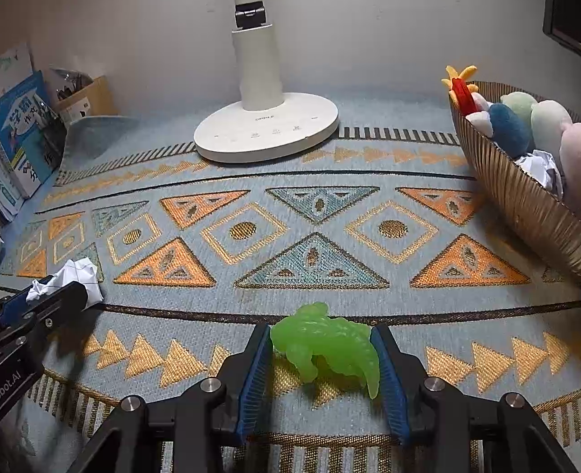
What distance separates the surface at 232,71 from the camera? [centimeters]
34 centimeters

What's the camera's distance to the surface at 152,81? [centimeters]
35 centimeters

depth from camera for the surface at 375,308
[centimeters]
14 centimeters

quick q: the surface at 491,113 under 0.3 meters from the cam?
yes

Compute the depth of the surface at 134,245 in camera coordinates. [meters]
0.20 meters

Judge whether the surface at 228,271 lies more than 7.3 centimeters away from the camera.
yes

